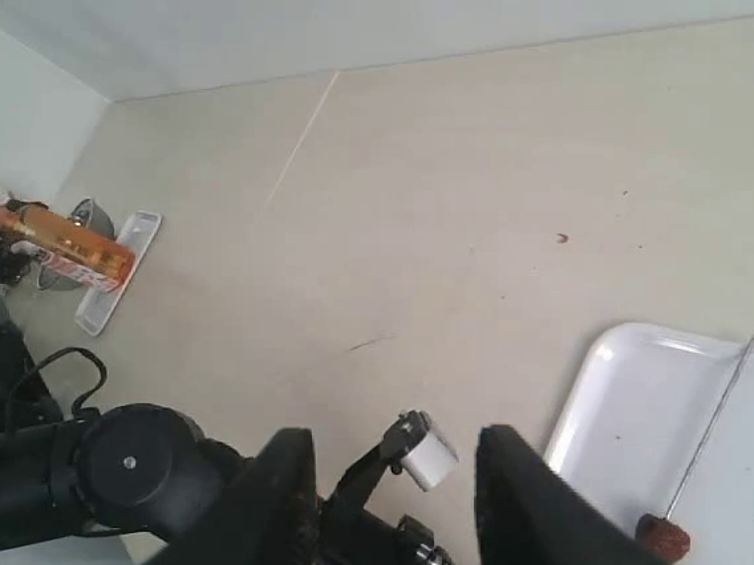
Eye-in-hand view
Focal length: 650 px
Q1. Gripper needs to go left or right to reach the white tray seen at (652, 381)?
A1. right

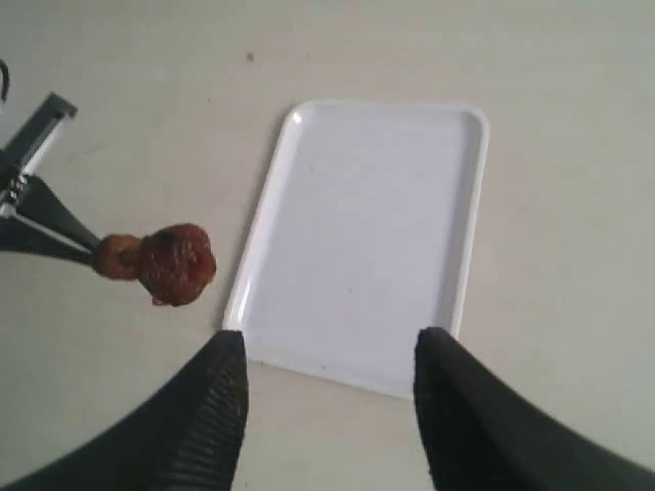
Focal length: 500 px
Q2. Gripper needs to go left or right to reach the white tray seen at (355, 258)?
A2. right

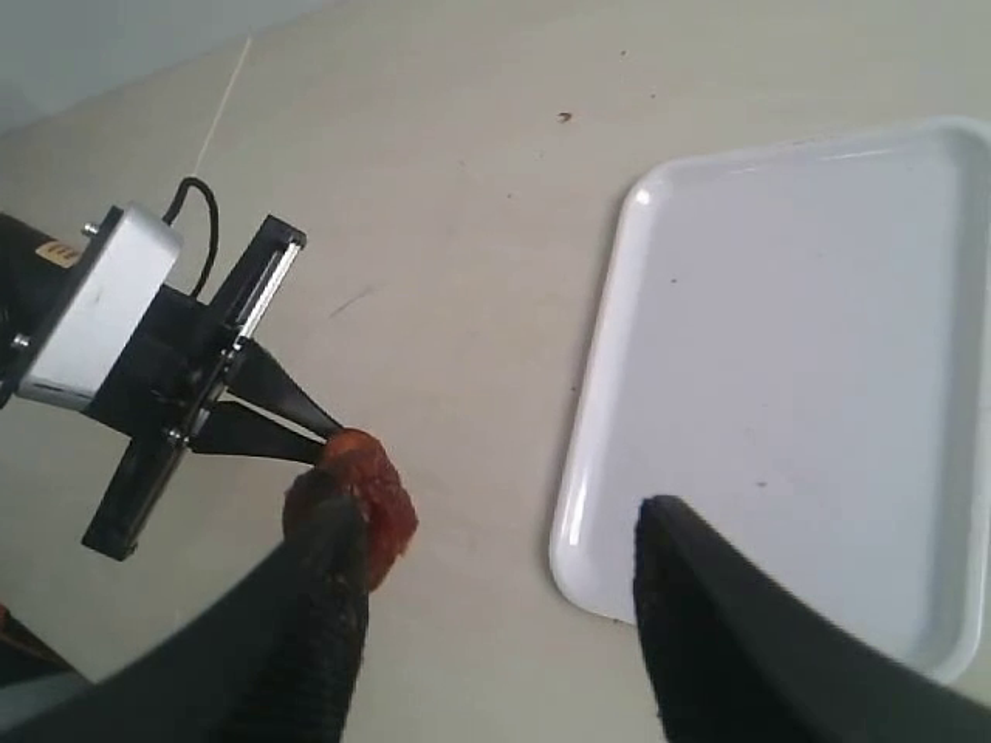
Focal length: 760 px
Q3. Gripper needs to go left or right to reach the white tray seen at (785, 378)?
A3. right

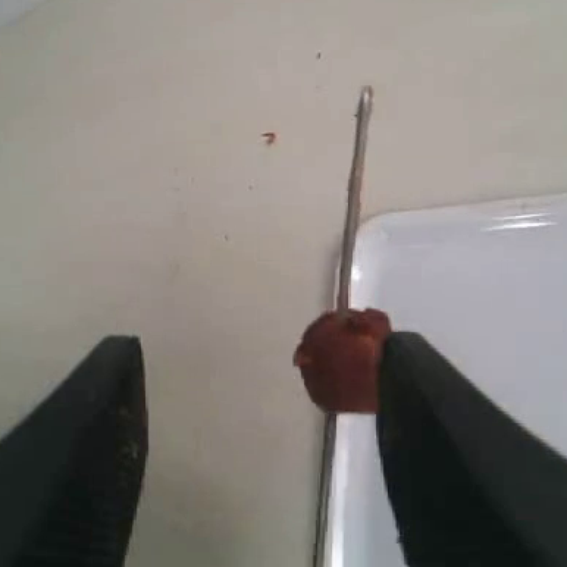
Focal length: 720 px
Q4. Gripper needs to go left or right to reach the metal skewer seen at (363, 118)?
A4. right

